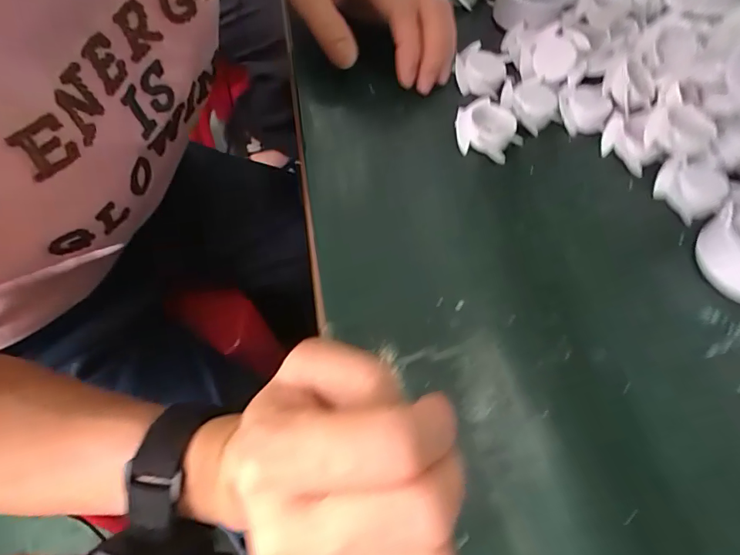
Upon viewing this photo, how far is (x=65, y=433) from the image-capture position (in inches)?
7.88

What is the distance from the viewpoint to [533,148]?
27.2 centimetres

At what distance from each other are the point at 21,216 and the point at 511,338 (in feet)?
0.749

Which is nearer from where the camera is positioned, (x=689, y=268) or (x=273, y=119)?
(x=689, y=268)

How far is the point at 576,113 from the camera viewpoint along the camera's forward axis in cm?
27.9

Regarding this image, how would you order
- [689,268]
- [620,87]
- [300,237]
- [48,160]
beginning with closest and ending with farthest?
[48,160]
[689,268]
[620,87]
[300,237]

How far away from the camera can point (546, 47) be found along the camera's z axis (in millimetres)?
290

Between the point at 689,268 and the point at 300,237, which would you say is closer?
the point at 689,268

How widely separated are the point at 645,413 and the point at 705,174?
0.148 m

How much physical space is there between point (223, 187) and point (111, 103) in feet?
1.034

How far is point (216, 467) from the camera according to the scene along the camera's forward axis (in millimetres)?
188

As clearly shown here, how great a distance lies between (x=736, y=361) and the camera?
0.665ft

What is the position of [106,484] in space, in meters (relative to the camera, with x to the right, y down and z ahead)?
(-0.114, 0.090, 0.191)

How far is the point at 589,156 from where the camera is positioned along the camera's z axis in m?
0.274

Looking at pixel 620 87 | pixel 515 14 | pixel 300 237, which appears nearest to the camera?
pixel 620 87

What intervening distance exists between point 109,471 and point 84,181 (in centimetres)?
13.4

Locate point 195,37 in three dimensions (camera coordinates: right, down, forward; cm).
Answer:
(-10.1, -13.9, 25.5)

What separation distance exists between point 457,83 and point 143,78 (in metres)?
0.189

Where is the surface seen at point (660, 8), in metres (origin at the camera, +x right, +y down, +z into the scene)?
(0.212, -0.196, 0.322)

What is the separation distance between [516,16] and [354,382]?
30.5 centimetres

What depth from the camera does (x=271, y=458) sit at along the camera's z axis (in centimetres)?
12.8

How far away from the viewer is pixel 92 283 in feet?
1.203

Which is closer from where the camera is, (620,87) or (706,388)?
(706,388)
